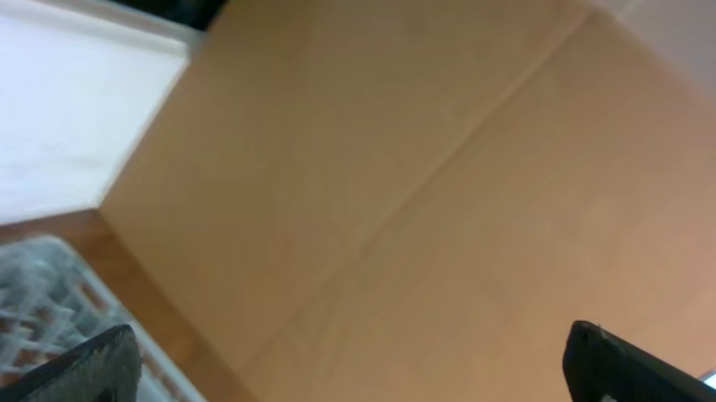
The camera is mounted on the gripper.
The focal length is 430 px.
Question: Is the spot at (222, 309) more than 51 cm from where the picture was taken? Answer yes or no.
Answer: yes

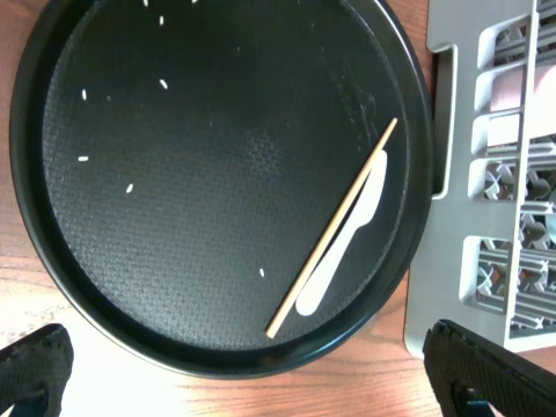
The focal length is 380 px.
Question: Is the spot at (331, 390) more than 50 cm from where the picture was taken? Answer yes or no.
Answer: no

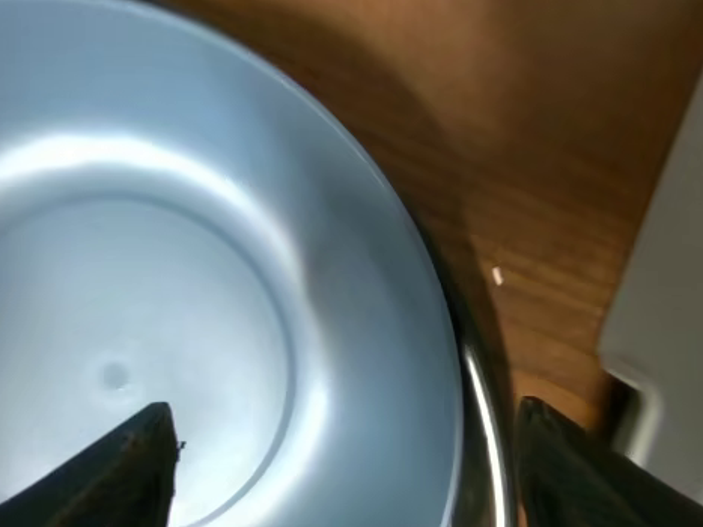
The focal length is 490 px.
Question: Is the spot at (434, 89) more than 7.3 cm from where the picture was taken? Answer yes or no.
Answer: yes

